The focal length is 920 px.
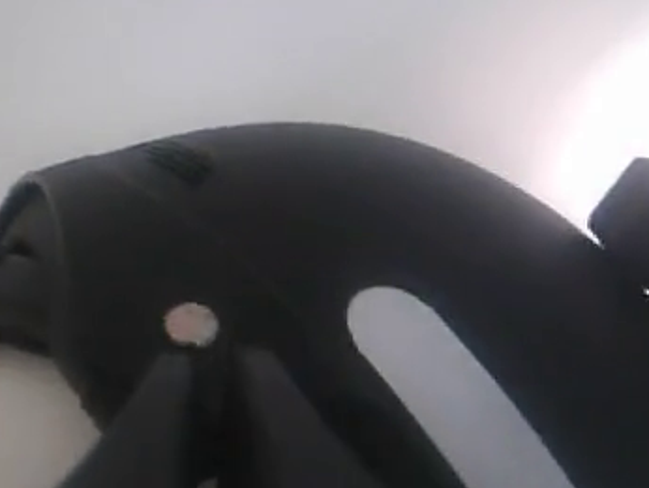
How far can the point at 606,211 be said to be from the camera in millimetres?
224

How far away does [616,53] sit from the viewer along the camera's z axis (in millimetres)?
1019

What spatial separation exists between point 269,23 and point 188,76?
0.247ft

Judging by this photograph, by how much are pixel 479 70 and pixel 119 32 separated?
0.40 metres

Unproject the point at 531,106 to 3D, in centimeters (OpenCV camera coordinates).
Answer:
(21.6, -14.6, 99.8)

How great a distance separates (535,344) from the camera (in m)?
0.19

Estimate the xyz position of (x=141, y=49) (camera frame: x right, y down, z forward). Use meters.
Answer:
(-0.133, -0.141, 0.657)

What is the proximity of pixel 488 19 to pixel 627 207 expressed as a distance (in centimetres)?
67.5

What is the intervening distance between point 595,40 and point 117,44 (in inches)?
21.50

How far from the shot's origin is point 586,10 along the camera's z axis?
934 millimetres

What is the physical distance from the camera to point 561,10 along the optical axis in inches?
35.92

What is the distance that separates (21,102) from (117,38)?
81mm

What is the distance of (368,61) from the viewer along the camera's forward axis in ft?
2.66

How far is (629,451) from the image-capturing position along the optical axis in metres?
0.18

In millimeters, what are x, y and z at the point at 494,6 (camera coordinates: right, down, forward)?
(152, -215, 852)

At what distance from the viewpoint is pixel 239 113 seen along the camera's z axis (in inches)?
30.08

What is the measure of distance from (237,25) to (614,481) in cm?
57.1

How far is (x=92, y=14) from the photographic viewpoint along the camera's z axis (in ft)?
2.01
